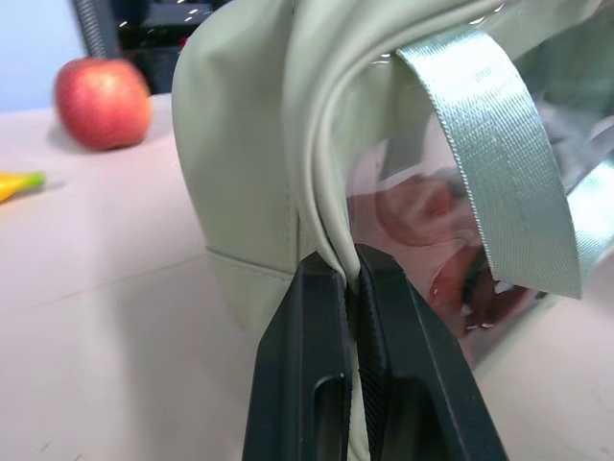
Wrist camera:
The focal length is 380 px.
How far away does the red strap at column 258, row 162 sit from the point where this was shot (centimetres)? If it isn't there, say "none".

none

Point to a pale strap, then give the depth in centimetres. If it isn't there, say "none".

column 498, row 164, 9.0 centimeters

